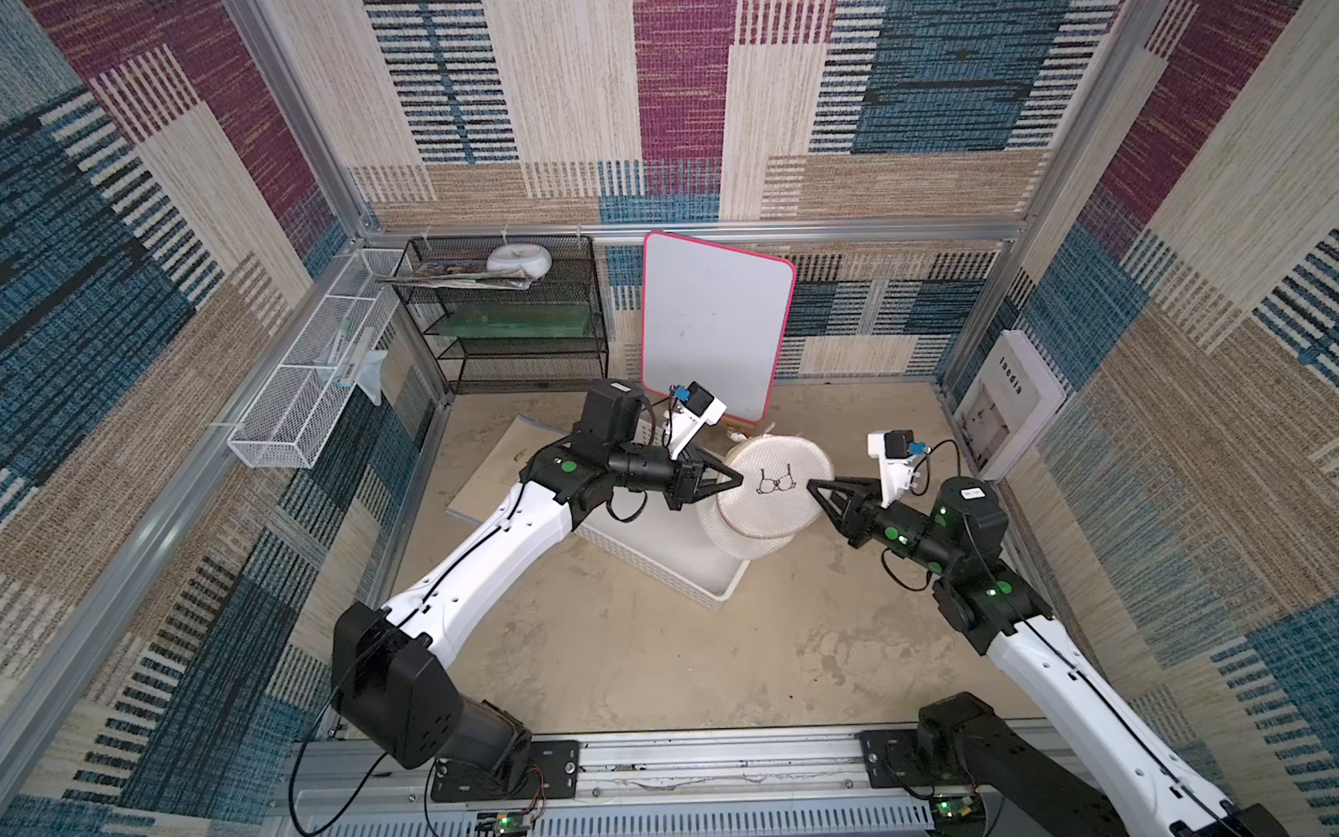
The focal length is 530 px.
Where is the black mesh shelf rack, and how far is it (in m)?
(501, 319), 0.998 m
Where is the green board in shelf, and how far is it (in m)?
(462, 321), 1.005 m
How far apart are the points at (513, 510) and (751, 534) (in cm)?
34.6
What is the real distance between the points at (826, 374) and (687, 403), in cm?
73.4
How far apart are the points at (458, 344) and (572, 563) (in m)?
0.546
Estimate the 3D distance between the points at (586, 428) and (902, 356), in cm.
90.9
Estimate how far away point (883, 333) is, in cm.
117.7
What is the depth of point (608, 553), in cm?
95.7
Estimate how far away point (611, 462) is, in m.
0.597
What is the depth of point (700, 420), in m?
0.633
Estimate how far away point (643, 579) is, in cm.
92.7
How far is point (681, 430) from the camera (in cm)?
64.4
